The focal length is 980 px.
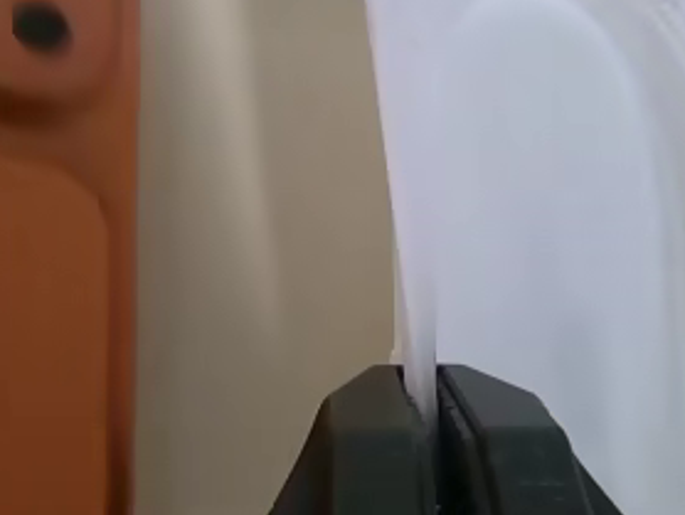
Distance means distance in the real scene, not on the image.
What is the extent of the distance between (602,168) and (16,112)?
8.2cm

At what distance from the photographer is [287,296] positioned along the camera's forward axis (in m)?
0.143

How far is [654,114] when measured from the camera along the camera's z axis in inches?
5.98

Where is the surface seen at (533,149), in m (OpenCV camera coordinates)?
(0.027, -0.015, 0.138)

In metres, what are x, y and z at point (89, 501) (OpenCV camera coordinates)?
(-0.029, 0.028, 0.110)

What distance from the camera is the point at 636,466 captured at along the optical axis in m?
0.136

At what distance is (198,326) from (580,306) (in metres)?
0.054

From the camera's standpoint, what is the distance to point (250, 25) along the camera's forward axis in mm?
153

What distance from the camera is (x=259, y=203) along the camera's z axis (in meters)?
0.146

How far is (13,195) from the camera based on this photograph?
0.114m

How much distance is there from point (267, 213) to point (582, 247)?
46 mm

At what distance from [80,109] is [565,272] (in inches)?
2.71

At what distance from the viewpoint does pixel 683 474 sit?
141mm

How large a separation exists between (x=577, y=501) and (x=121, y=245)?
0.232 ft

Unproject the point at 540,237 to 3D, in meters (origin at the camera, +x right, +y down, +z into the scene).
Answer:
(0.028, -0.003, 0.136)

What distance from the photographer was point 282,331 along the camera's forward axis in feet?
0.464

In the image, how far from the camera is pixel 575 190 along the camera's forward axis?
14.1 cm

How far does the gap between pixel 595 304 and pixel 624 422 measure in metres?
0.017
